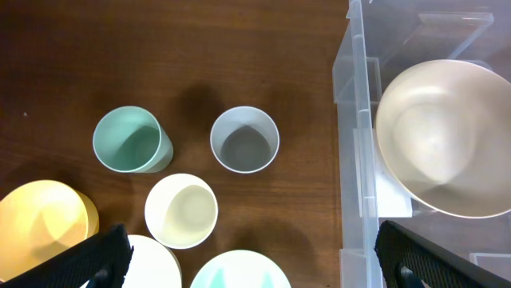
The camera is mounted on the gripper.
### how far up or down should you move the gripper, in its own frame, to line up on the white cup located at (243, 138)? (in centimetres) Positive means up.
-8.5

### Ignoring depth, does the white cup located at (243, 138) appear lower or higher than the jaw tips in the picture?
higher

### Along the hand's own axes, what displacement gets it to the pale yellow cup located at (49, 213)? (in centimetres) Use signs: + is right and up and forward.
-27.9, -16.3, 19.8

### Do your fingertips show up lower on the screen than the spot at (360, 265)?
no

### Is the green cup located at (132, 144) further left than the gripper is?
yes

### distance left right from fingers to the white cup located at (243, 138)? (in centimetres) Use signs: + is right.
-1.7

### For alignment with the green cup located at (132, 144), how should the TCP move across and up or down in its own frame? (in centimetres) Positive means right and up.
-17.2, -8.5

